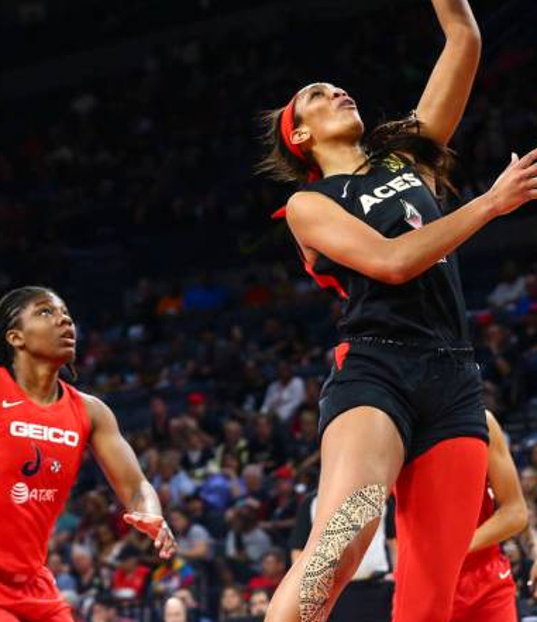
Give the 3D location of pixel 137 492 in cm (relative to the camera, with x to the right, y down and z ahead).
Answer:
(-52, 72, 591)

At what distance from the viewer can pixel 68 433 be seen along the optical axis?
19.1ft

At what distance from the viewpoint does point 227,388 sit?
1664cm

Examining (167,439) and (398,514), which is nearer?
(398,514)

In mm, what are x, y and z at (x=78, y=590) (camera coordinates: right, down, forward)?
(-1667, 2444, 13035)

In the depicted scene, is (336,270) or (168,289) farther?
(168,289)

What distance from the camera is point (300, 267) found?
19.5 metres

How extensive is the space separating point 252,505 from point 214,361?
175 inches

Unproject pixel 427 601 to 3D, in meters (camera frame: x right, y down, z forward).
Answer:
(0.46, 0.83, 4.29)

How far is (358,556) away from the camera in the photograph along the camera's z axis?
4.22 meters

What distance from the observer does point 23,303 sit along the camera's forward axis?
19.9 ft

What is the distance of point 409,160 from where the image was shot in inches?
190

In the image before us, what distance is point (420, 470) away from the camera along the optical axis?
4329 mm

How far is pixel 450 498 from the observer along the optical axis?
4309mm

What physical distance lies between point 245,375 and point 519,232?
4.40 metres

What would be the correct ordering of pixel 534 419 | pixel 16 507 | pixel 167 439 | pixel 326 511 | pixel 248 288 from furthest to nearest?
pixel 248 288 → pixel 167 439 → pixel 534 419 → pixel 16 507 → pixel 326 511

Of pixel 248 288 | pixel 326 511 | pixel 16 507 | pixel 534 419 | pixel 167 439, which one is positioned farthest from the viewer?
pixel 248 288

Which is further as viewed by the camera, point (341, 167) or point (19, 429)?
point (19, 429)

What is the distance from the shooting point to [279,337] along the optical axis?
17176 millimetres

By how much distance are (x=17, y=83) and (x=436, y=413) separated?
78.8 ft

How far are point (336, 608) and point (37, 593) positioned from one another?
2403 millimetres

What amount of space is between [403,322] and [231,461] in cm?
1034

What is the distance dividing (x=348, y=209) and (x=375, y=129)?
471 mm
